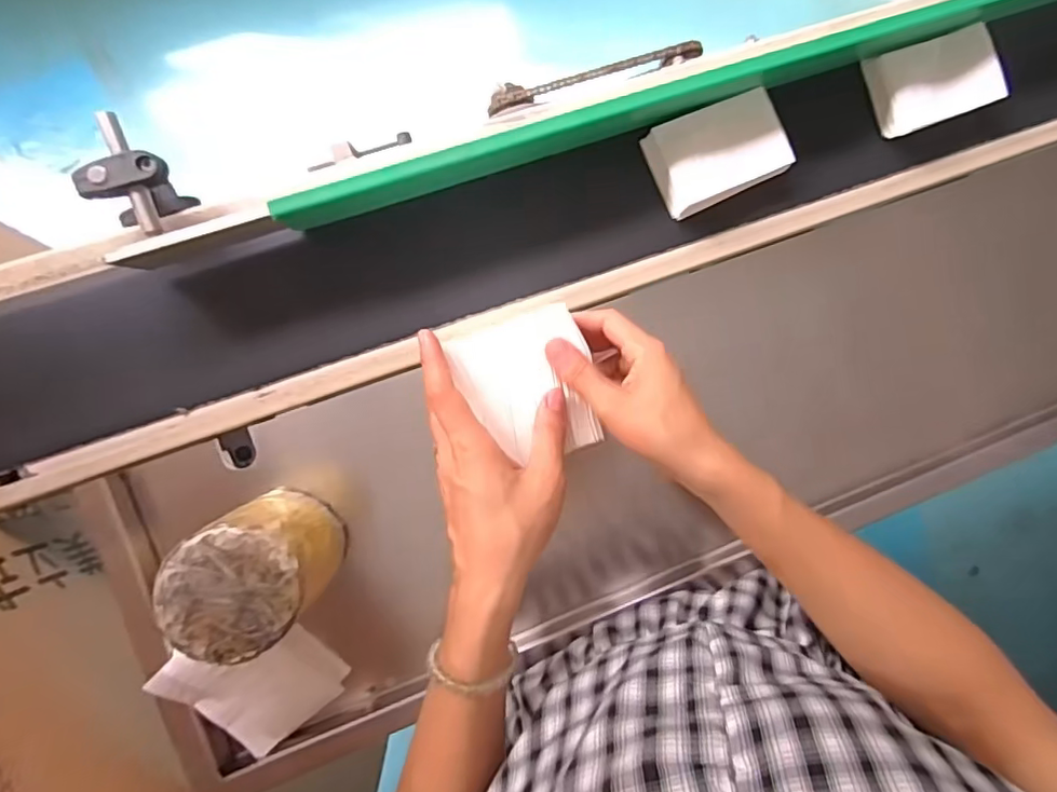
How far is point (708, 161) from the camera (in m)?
0.482
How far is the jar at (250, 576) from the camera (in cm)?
40.4
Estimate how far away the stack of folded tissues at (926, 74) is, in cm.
52.6
